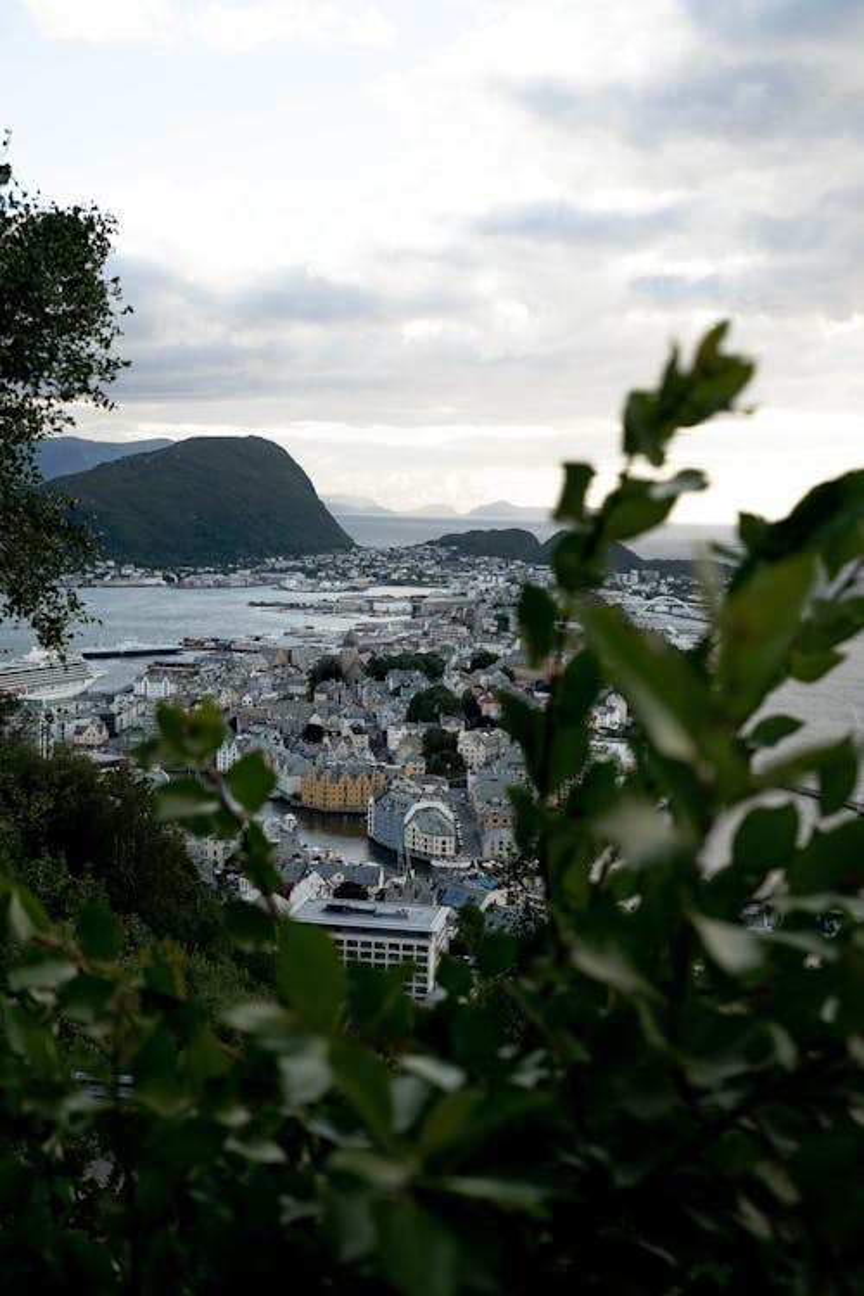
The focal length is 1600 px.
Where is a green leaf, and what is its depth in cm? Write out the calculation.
Location: (761, 633)
Edges: (730, 716), (794, 555)
Size in pixels = √((794 - 730)² + (716 - 555)²) = 173 px
Actual size ≈ 6.0 cm
Distance = focal length · actual size / size in pixels = 1600 · 6.0 / 173 = 55.5 cm
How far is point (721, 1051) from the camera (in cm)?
56.0
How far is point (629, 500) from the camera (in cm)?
56.1
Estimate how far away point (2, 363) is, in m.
0.723
